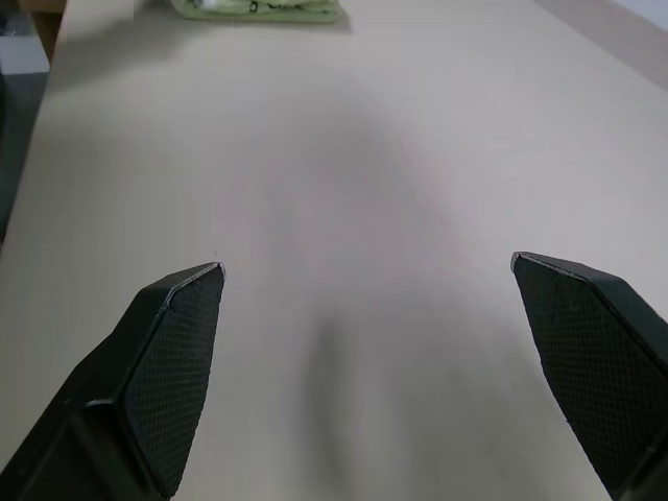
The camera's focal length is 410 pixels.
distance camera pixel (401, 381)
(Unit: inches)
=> 6.3 inches
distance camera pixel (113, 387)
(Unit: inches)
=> 2.2 inches
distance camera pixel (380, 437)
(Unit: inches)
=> 5.7 inches
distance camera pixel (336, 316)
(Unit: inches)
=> 7.0 inches
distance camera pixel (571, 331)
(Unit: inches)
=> 3.1 inches
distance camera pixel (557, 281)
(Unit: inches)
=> 3.2 inches
